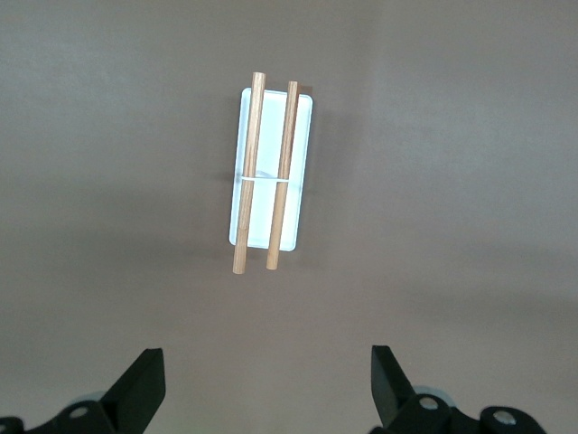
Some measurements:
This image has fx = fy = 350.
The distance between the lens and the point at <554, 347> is 60.7 cm.
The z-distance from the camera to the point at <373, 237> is 56.5 cm.
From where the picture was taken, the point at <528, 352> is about 60.8 cm away.
